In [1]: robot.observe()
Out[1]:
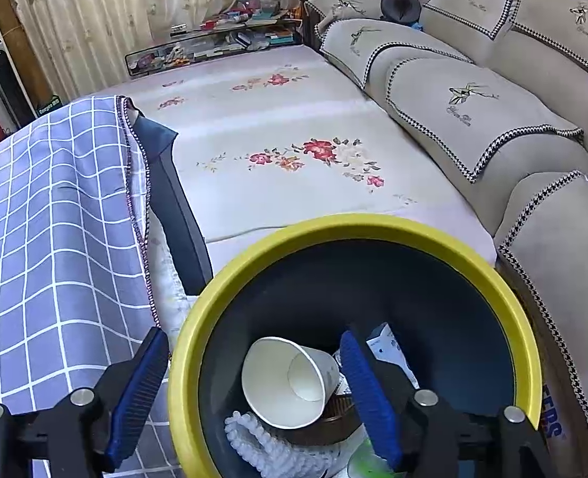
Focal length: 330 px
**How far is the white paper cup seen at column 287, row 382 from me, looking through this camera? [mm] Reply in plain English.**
I'd say 244 millimeters.

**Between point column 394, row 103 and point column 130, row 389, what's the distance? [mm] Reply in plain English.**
They're about 1267 millimeters apart.

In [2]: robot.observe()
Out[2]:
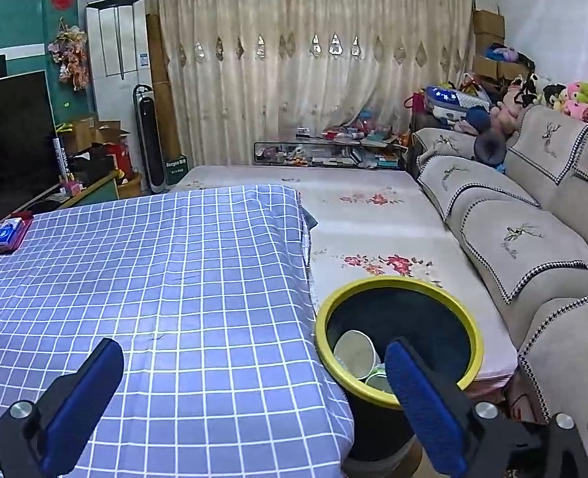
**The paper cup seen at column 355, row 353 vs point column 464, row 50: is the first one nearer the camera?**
yep

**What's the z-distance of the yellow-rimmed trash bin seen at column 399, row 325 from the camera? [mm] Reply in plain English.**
About 496 millimeters from the camera.

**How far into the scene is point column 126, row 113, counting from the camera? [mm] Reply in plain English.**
The camera is 2263 millimeters from point column 126, row 113.

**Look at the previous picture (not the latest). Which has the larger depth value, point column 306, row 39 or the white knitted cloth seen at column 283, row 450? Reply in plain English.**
The farther one is point column 306, row 39.

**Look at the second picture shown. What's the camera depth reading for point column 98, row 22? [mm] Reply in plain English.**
That's 1824 millimeters.

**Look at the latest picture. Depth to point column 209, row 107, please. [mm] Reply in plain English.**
Roughly 2747 millimeters.

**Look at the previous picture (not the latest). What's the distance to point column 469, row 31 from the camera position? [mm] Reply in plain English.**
1187 millimeters, roughly.

